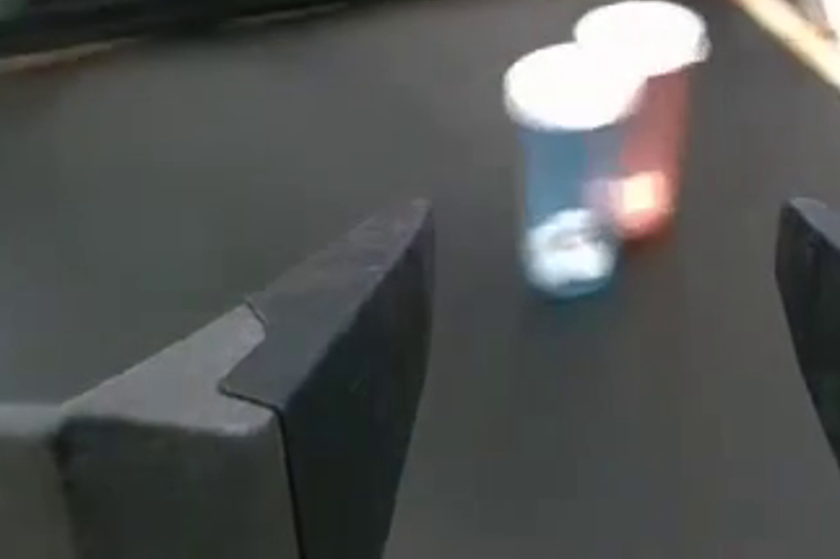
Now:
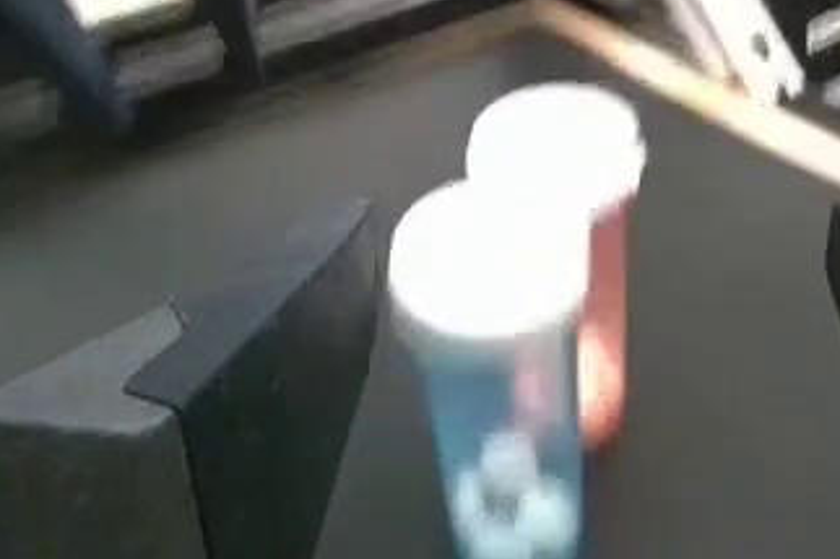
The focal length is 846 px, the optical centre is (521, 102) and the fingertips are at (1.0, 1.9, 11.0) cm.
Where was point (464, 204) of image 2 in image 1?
[567, 55]
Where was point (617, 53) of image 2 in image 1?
out of view
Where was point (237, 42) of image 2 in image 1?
out of view
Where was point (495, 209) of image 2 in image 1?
[584, 63]
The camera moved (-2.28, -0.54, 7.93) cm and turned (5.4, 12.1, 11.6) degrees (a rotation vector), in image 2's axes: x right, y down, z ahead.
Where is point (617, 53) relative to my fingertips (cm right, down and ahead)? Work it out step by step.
Match in image 1: out of view, so can't triangulate
Estimated depth ~ 29.5 cm
Right of the camera = (x - centre x) * depth / focal length = (617 - 521) * 29.5 / 846 = 3.3 cm
Down from the camera = (y - centre y) * depth / focal length = (53 - 102) * 29.5 / 846 = -1.7 cm
From the fingertips = (right, down, depth) - fingertips = (3.3, -1.7, 29.5) - (1.0, 1.9, 11.0) = (2.3, -3.6, 18.5) cm
Would closing now pinch that exact spot? no
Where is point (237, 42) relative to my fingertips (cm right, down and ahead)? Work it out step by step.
Match in image 1: out of view, so can't triangulate
Estimated depth ~ 16.7 cm
Right of the camera = (x - centre x) * depth / focal length = (237 - 521) * 16.7 / 846 = -5.6 cm
Down from the camera = (y - centre y) * depth / focal length = (42 - 102) * 16.7 / 846 = -1.2 cm
From the fingertips = (right, down, depth) - fingertips = (-5.6, -1.2, 16.7) - (1.0, 1.9, 11.0) = (-6.6, -3.1, 5.7) cm
Would closing now pinch that exact spot? no
